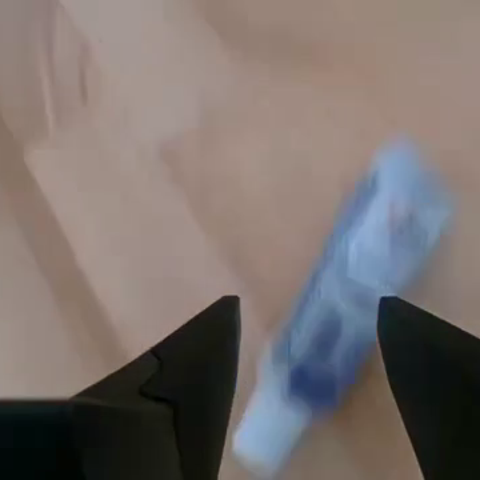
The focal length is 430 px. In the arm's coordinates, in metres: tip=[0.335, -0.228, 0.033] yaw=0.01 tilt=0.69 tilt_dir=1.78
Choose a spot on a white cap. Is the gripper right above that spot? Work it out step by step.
White cap: at (276, 419)
Where the gripper would land: (319, 331)
Error right in the picture ~ -0.014 m
Error up in the picture ~ -0.026 m
Picture right, in the arm's axes = (cos(yaw), sin(yaw)) = (cos(0.01), sin(0.01)) = (1.000, 0.010)
Picture up, in the arm's axes = (-sin(yaw), cos(yaw)) = (-0.010, 1.000)
Move = error right * picture right + error up * picture up = -0.014 * (1.000, 0.010) + (-0.026) * (-0.010, 1.000) = (-0.014, -0.026) m
Target = tip + move = (0.335, -0.228) + (-0.014, -0.026) = (0.321, -0.254) m
Length of the move = sqrt((-0.014)**2 + (-0.026)**2) = 0.030 m
Lined up (within 0.02 m)? 0.030 >= 0.02, so no
